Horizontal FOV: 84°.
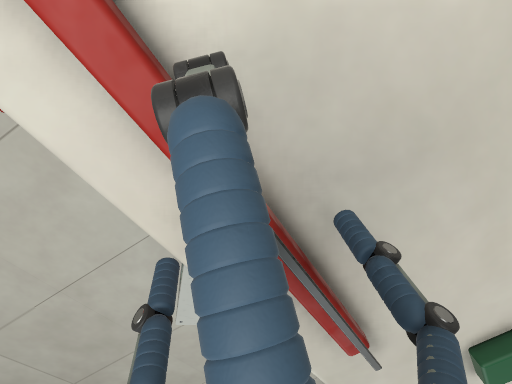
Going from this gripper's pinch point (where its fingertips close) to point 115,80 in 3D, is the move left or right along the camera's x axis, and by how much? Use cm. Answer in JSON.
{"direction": "left", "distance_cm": 6.6}

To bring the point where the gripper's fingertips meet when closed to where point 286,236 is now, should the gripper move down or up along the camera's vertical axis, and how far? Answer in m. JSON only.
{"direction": "down", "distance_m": 0.032}

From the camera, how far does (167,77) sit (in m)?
0.162

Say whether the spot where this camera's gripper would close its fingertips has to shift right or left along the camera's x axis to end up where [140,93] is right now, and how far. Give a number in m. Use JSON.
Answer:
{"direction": "left", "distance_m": 0.055}

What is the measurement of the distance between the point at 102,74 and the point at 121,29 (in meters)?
0.024

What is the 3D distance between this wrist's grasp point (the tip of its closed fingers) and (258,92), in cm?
7.1

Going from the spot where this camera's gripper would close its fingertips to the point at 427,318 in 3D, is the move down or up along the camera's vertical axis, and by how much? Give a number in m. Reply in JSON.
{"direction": "down", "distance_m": 0.051}

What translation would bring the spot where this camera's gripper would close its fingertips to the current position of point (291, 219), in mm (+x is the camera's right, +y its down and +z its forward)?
(38, 20, 71)

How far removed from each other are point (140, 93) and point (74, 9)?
0.144 ft

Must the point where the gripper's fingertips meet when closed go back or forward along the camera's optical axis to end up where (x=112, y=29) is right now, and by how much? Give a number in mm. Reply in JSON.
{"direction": "back", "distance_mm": 39}

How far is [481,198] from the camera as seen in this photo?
26.7cm

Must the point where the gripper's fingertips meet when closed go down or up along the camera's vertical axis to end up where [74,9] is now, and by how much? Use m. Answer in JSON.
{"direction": "up", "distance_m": 0.088}

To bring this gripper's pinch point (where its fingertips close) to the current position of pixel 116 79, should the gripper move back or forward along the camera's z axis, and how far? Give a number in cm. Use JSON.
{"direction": "back", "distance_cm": 2.8}

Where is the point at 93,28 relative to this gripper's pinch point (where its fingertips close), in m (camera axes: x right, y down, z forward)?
(-0.070, -0.082, -0.040)

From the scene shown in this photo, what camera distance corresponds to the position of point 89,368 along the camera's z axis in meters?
1.682

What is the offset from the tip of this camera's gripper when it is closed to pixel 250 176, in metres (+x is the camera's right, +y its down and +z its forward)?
(0.007, -0.007, -0.126)

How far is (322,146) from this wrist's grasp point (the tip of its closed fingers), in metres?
0.079

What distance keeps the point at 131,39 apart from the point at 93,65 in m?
0.023

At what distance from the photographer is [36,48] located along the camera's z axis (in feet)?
0.512

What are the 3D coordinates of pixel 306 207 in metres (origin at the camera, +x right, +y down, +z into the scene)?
(0.043, 0.013, 0.242)
